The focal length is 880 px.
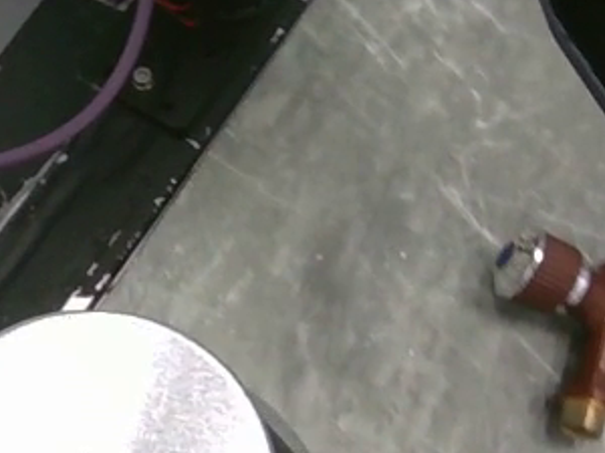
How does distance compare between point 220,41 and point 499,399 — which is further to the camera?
point 220,41

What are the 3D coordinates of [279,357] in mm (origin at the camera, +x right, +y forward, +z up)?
(-13, 443, -67)

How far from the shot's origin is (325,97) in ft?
1.673

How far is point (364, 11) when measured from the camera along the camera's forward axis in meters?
0.538

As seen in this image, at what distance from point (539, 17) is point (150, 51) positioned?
0.761 ft

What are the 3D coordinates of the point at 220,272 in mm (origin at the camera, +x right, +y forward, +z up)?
(-44, 456, -24)

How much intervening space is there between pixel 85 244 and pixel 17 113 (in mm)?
85

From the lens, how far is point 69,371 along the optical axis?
80 millimetres

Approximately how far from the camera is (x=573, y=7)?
0.790 ft

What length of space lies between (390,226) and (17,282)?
0.655ft

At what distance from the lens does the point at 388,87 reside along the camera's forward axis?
519 mm

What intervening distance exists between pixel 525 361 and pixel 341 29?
0.704 ft

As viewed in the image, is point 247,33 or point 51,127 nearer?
point 51,127

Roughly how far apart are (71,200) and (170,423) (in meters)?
0.393

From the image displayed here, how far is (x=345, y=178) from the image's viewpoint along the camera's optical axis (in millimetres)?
491

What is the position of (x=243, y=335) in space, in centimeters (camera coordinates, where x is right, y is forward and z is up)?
(-3.2, 44.5, -5.6)

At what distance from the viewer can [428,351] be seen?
45.9 centimetres

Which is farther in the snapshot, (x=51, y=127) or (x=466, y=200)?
(x=466, y=200)

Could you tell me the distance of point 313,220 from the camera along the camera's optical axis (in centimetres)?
47.7

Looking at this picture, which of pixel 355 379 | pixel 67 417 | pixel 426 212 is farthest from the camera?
pixel 426 212

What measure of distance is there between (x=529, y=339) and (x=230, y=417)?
0.411 metres

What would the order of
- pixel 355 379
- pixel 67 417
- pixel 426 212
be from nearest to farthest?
1. pixel 67 417
2. pixel 355 379
3. pixel 426 212

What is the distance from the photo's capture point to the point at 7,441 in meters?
0.076
